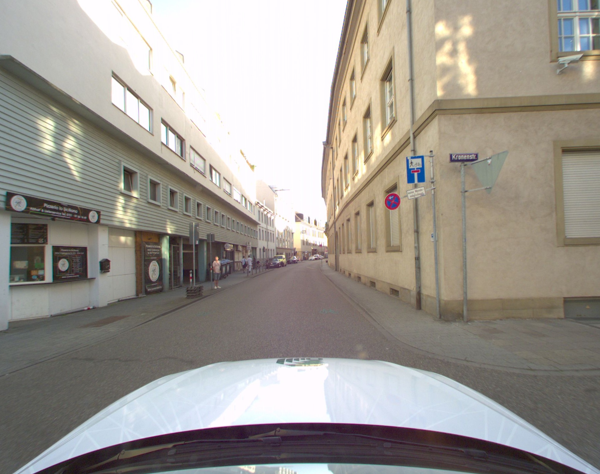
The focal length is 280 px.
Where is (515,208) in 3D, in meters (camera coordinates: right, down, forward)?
(4.96, -0.64, 6.66)

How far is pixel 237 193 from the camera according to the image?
31698 mm

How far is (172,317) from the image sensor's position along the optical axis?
779 centimetres

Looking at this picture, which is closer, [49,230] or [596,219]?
[596,219]

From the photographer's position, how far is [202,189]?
63.8 feet

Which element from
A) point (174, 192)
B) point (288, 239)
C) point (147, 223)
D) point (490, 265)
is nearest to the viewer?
point (490, 265)

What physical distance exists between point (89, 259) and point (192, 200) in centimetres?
875

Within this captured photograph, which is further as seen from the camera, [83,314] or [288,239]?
[288,239]

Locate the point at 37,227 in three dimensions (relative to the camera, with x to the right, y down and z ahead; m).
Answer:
(-7.80, -0.27, 8.33)

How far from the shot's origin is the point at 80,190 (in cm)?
906

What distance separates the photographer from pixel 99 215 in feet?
32.2

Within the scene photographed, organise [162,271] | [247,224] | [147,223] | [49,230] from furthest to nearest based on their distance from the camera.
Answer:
[247,224] → [162,271] → [147,223] → [49,230]

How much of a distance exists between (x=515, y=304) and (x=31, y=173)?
489 inches

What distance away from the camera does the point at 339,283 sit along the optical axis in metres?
15.1

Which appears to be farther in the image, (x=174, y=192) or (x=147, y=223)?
(x=174, y=192)

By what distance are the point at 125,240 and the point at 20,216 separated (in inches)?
177

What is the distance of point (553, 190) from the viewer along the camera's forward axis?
665 cm

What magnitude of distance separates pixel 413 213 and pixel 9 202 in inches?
396

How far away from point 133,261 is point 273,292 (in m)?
6.49

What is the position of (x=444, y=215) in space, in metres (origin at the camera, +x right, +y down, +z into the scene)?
(3.33, -0.48, 6.66)

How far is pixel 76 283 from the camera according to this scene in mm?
9400

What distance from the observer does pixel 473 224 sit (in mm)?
6631

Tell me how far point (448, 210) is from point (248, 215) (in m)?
28.3
